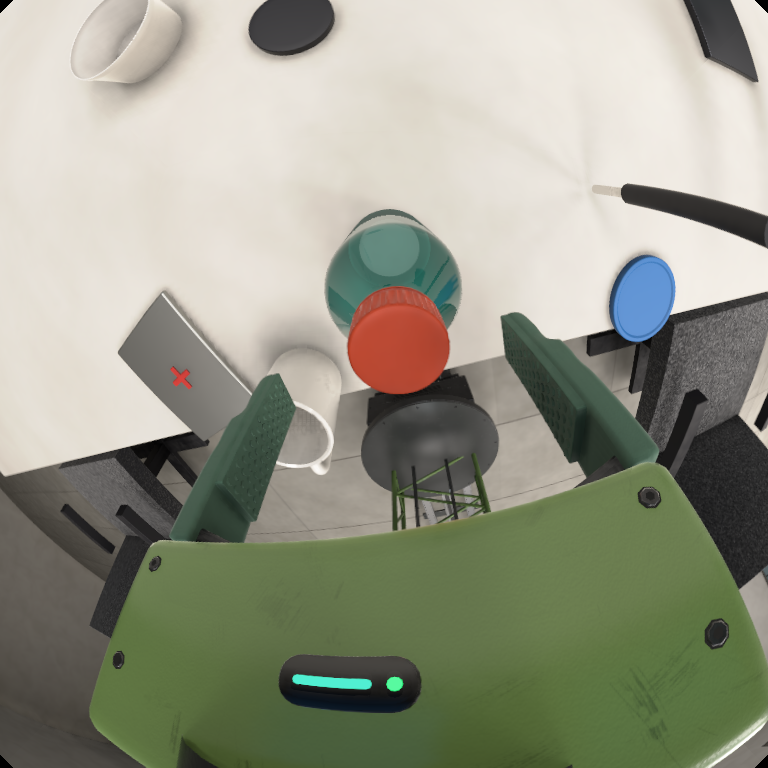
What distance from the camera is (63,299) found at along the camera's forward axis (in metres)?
0.249

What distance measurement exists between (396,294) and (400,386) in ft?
0.097

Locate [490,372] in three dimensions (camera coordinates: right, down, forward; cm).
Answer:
(41.6, -4.5, 121.0)

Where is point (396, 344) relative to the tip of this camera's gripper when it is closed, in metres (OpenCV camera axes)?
(0.001, -0.003, -0.050)

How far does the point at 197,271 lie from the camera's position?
0.822 feet

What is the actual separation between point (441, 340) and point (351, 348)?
2.7 centimetres

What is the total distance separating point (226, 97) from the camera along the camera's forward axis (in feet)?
0.537

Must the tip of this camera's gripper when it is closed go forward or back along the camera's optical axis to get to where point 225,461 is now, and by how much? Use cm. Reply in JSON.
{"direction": "back", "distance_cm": 4.7}

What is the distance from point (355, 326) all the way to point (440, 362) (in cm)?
2.9

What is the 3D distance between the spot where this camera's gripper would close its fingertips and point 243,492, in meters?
0.083

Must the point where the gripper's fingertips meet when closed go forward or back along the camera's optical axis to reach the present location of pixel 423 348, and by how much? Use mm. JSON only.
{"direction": "back", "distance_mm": 50}

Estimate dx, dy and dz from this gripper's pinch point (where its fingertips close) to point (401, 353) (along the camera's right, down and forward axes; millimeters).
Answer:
(2, -1, -49)

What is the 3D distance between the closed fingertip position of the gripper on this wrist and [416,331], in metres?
0.054

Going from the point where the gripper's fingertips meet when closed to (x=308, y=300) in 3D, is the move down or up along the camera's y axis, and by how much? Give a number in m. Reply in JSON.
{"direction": "up", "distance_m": 0.065}

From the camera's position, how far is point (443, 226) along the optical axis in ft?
0.772

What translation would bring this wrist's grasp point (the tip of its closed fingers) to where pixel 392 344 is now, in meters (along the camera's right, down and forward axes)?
(-0.001, -0.003, -0.050)

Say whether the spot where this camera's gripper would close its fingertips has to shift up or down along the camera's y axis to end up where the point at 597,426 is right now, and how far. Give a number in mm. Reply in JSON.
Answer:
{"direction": "down", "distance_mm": 19}

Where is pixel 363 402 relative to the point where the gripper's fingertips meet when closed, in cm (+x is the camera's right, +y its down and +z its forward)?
(-8.6, 8.3, 114.5)

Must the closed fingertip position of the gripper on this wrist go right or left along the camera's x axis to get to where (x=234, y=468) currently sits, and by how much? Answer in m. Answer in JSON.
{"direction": "left", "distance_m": 0.054}

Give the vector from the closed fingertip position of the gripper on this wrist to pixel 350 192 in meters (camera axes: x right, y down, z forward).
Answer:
(-0.029, -0.141, 0.074)
